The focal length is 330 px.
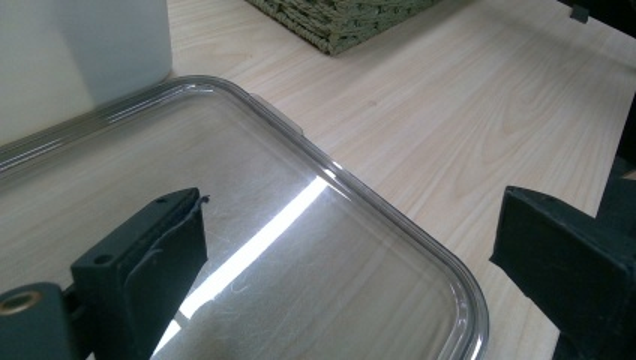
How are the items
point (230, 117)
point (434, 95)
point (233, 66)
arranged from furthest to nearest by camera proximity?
1. point (434, 95)
2. point (233, 66)
3. point (230, 117)

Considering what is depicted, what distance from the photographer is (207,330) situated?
0.119m

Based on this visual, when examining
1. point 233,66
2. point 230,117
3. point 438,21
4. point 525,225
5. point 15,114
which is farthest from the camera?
point 438,21

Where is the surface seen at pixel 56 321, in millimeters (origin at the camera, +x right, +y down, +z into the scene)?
(-39, 22, 49)

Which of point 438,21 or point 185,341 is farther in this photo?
point 438,21

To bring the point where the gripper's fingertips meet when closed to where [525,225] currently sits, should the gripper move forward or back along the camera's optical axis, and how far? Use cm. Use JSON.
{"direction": "back", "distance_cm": 3.5}

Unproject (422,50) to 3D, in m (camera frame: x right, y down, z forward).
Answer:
(0.090, -0.110, 0.277)

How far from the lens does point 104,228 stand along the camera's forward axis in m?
0.134

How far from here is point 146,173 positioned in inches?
6.04

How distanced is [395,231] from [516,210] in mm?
83

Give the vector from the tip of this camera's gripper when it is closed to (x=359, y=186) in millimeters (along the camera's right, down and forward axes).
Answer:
(12, -3, 61)

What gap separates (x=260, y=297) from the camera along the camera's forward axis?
130 millimetres

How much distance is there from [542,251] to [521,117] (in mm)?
211

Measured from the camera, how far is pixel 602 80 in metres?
0.312

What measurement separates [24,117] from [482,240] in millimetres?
225

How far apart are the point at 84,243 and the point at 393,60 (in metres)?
0.233

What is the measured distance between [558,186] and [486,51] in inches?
6.03

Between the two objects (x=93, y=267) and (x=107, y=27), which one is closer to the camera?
(x=93, y=267)

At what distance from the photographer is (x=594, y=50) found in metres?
0.352

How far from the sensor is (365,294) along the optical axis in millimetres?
139

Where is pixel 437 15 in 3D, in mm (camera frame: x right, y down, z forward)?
(120, -163, 322)

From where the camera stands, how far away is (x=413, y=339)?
5.16 inches

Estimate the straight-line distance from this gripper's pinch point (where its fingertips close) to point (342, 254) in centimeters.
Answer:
4.5

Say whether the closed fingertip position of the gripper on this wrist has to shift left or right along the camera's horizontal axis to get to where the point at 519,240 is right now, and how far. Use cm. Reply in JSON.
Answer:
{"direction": "right", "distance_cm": 3.9}

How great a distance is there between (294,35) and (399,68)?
0.281ft

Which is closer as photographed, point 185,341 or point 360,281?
point 185,341

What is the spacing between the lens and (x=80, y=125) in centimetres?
15.9
